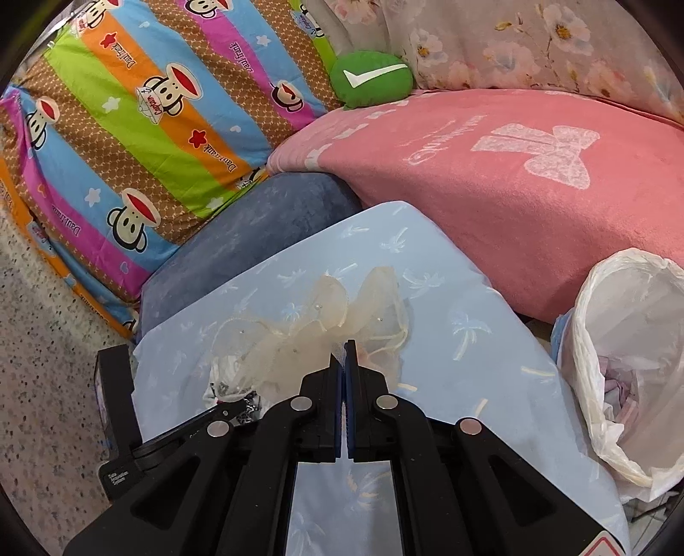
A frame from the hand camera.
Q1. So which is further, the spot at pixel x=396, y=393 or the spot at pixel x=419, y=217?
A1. the spot at pixel x=419, y=217

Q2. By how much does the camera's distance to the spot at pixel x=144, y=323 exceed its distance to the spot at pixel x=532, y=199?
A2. 32.4 cm

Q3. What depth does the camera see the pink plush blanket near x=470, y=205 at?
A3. 36.0 cm

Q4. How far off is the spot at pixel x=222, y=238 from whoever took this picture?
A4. 71.4 cm

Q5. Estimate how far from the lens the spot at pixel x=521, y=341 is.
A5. 19.8 cm

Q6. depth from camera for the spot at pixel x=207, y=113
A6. 67.2 cm

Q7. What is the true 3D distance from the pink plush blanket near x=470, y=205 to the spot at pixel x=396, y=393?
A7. 29.9 cm

